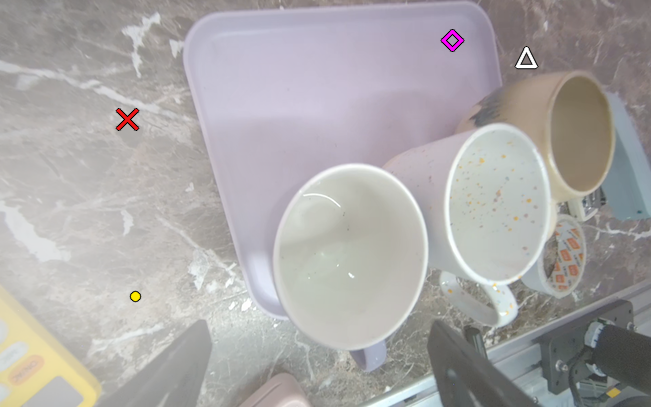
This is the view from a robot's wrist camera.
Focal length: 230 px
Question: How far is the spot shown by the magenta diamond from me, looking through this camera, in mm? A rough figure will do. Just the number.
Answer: 242

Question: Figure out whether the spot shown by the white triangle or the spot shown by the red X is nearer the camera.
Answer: spot shown by the red X

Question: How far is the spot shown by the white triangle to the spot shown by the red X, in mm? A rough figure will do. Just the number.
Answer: 427

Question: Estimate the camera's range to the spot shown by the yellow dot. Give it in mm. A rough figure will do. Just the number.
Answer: 161

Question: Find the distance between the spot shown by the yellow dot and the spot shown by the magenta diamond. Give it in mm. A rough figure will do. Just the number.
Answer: 361

